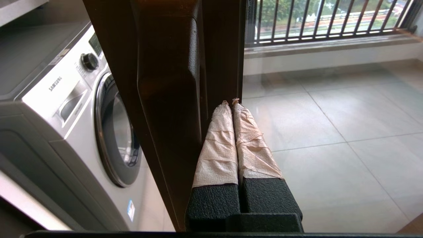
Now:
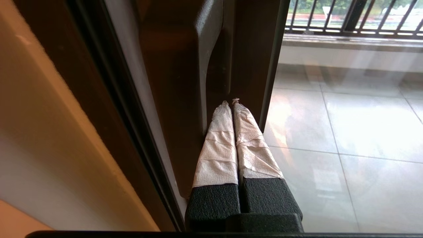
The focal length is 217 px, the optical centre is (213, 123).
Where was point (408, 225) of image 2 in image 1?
[318, 203]
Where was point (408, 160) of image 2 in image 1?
[313, 145]
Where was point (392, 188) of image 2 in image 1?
[303, 173]
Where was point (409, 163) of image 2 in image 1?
[314, 148]
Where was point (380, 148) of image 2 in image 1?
[291, 140]
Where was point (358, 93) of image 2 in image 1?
[268, 94]
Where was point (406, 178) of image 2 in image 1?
[313, 162]
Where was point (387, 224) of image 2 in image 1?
[302, 207]
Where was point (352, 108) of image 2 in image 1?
[265, 109]
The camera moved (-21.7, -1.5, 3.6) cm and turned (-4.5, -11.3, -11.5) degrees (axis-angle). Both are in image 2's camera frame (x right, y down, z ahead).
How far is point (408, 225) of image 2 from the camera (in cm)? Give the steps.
Same point in image 1: (318, 203)
Lens distortion: small
Without the rotation = (318, 203) rotated by (4.5, 11.3, 11.5) degrees = (353, 217)
Disparity in x = 353 − 408 = -55 px
Pixels from centre = 353 − 213 = 140 px
Depth = (focal length × move right − pixels from centre × move ahead) / disparity = (217 × (-21.7) − 140 × 3.6) / (-55) = (-4708.9 − 504) / (-55) = -5212.9 / (-55) = 94.8 cm
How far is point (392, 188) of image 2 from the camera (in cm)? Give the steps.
Same point in image 1: (303, 173)
Lens distortion: small
Without the rotation = (303, 173) rotated by (4.5, 11.3, 11.5) degrees = (344, 182)
Disparity in x = 344 − 392 = -48 px
Pixels from centre = 344 − 213 = 131 px
Depth = (focal length × move right − pixels from centre × move ahead) / disparity = (217 × (-21.7) − 131 × 3.6) / (-48) = (-4708.9 − 471.6) / (-48) = -5180.5 / (-48) = 107.9 cm
